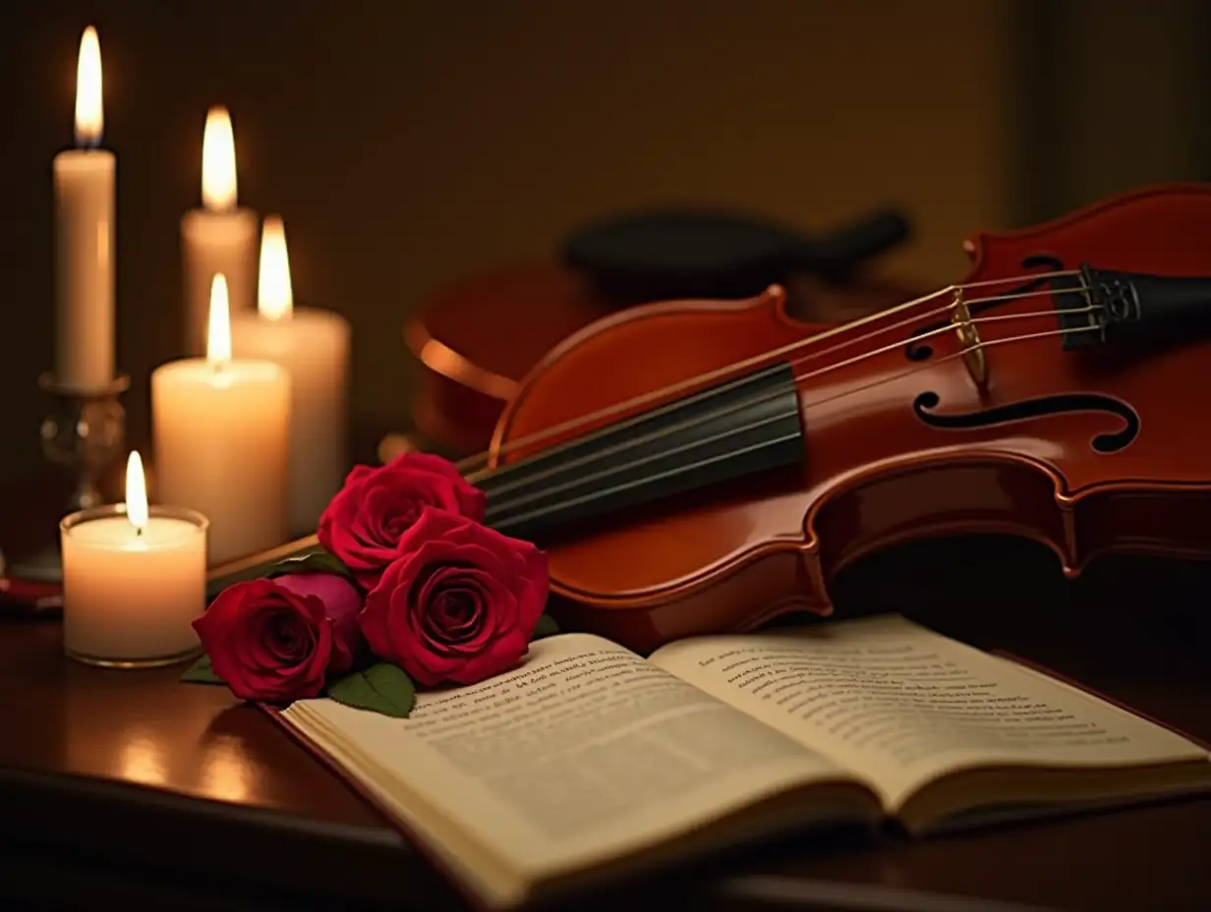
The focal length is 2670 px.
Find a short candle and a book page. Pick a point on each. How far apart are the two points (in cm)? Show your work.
Short candle: at (309, 378), depth ≈ 106.7 cm
Book page: at (569, 755), depth ≈ 81.5 cm
Offset in the image plane ≈ 16.3 cm
Depth offset = 106.7 - 81.5 = 25.2 cm
Distance = √(offset in the image plane² + depth offset²) = √(16.3² + 25.2²) = 30.0 cm
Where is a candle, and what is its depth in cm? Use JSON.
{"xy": [85, 236], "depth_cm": 99.6}
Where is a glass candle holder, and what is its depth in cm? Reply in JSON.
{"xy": [132, 585], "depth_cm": 91.6}
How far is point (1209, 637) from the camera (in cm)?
97.2
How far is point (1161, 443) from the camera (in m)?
0.90
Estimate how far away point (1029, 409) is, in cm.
92.8
